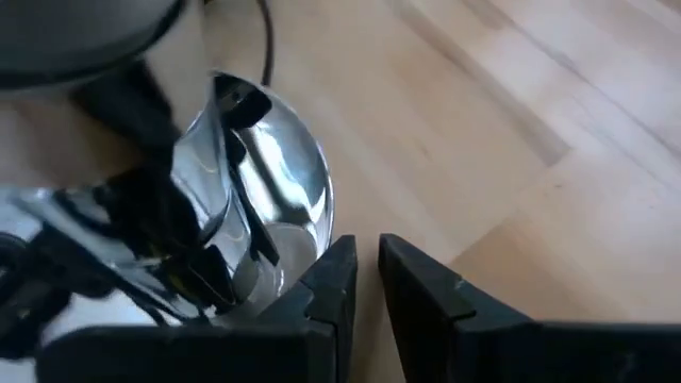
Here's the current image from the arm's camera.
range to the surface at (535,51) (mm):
154
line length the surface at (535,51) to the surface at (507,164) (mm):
68
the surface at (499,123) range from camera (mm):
132
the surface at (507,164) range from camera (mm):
123
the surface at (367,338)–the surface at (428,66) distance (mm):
110
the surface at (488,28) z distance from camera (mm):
160
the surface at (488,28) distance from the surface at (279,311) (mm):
160
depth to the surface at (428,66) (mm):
146
